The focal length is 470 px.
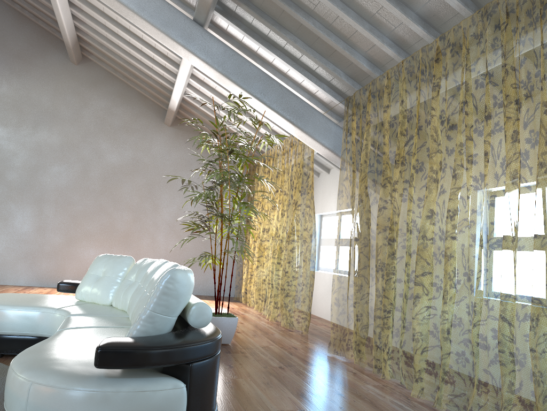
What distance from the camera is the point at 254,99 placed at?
509cm

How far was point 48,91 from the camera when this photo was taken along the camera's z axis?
28.3 feet

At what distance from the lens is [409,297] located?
9.03 metres

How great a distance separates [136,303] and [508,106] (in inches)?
416

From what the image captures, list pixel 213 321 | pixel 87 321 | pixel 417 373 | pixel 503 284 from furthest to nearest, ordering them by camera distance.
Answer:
1. pixel 417 373
2. pixel 503 284
3. pixel 213 321
4. pixel 87 321

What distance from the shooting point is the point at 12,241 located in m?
8.28

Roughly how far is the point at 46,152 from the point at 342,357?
6.72m

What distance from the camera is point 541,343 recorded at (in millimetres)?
9710

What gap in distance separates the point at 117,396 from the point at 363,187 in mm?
14245

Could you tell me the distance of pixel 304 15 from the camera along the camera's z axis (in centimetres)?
427

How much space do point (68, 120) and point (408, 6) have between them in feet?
23.0

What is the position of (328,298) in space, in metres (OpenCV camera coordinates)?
(0.82, 1.38, 7.01)

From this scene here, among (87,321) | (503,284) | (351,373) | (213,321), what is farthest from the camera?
(503,284)

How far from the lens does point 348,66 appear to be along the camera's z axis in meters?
4.68

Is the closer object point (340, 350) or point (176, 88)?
point (176, 88)

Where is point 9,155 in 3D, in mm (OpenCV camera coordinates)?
(-4661, -874, 8376)

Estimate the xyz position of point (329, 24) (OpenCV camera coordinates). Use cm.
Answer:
(50, -162, 425)

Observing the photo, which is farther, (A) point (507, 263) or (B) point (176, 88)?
(A) point (507, 263)

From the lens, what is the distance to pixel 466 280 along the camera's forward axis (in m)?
7.77

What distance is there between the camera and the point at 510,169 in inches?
416

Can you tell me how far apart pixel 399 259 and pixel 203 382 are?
8.15 m

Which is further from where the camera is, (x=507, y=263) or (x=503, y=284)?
(x=507, y=263)

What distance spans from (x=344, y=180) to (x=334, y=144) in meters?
6.93
